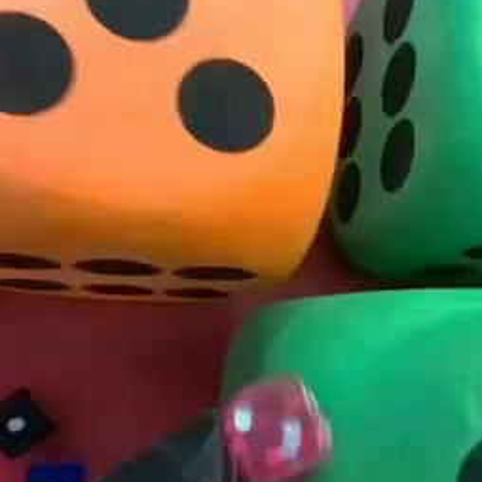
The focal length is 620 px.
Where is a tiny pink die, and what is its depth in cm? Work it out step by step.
Position in the image: (270, 431)
Edges: (256, 383), (294, 480)
Size in the image = sqrt((294 - 256)^2 + (480 - 383)^2) = 104 px
Real size ≈ 1.8 cm
Depth = focal length * real size / size in the image = 620 * 1.8 / 104 = 10.7 cm
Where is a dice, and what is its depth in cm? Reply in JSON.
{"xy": [456, 452], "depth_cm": 11.3}
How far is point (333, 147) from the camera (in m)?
0.115
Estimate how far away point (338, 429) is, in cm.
10.6
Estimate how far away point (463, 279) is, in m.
0.172
